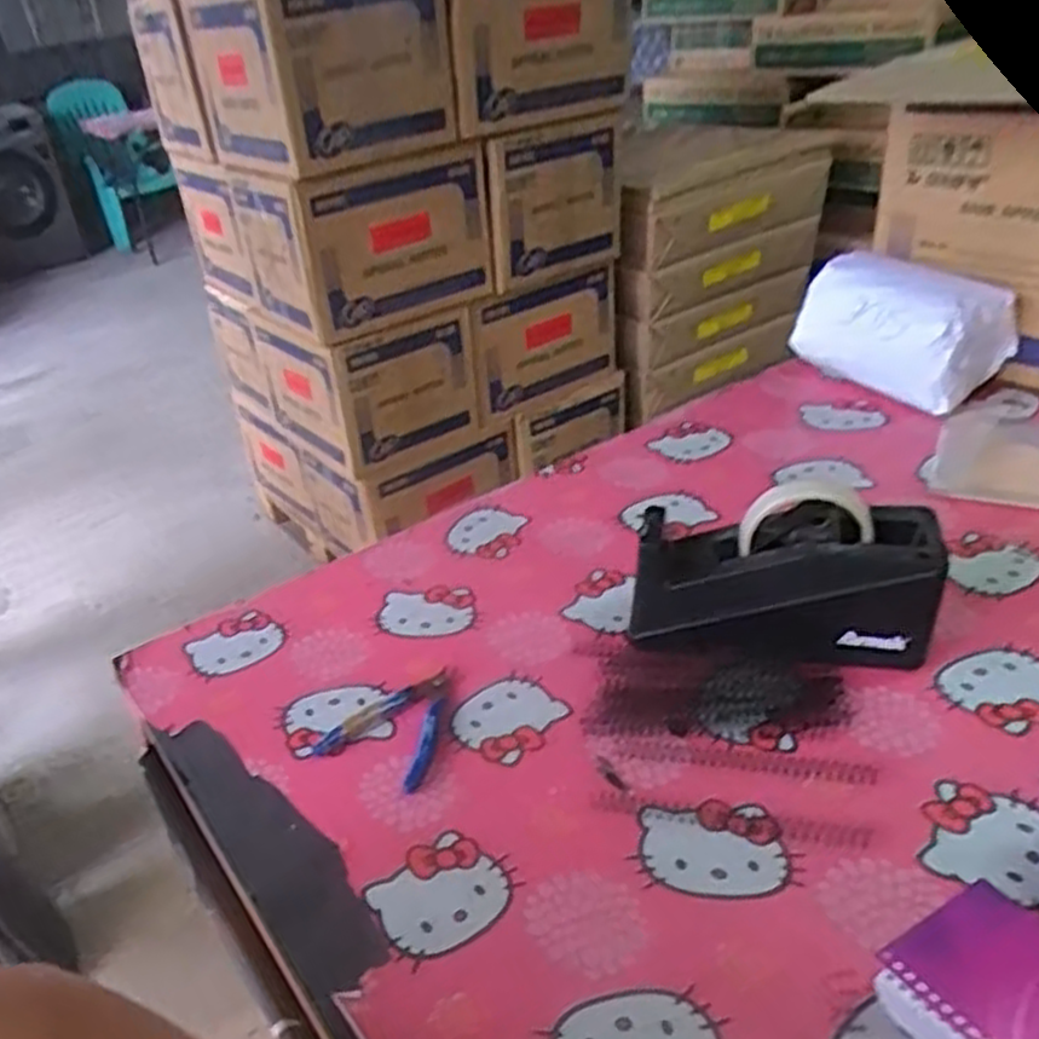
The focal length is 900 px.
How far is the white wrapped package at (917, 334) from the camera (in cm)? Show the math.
Opposite edges: (807, 289), (1014, 357)
Real size ≈ 23.0 cm
Size in pixels = √((1014 − 807)² + (357 − 289)²) = 218 px
Distance from the camera = focal length × real size / size in pixels = 900 × 23.0 / 218 = 95.0 cm
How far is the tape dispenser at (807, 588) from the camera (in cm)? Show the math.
Opposite edges: (637, 555), (947, 580)
Real size ≈ 21.8 cm
Size in pixels = √((947 − 637)² + (580 − 555)²) = 311 px
Distance from the camera = focal length × real size / size in pixels = 900 × 21.8 / 311 = 63.1 cm
